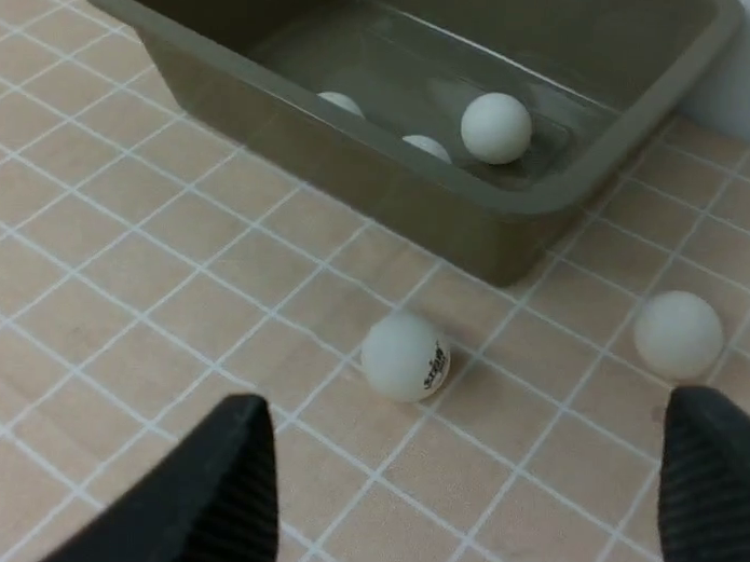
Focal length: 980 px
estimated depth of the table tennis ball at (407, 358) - 0.423 m.
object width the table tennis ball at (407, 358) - 0.039 m.
